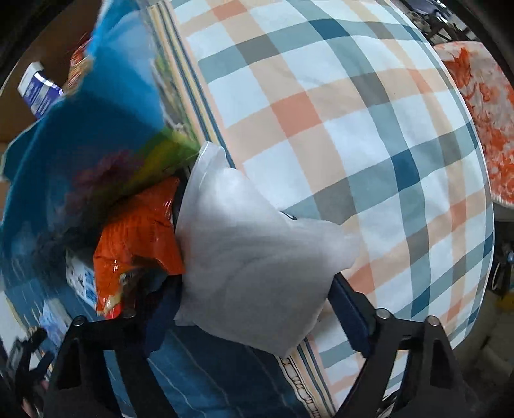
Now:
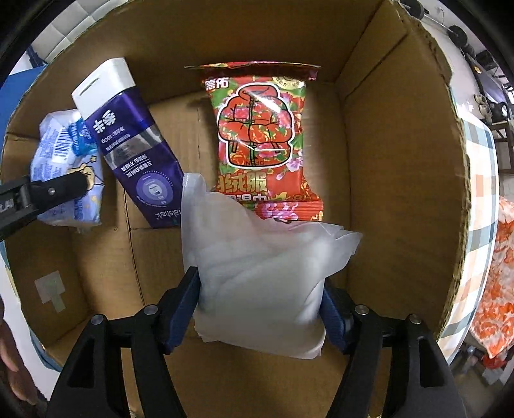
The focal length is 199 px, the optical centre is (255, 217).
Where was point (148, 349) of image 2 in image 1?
on the gripper
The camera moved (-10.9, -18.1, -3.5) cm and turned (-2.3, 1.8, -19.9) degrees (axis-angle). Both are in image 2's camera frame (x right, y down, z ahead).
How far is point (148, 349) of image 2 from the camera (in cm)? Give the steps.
Same point in image 1: it moves with the camera, so can't triangulate
Estimated depth ≈ 4.9 cm
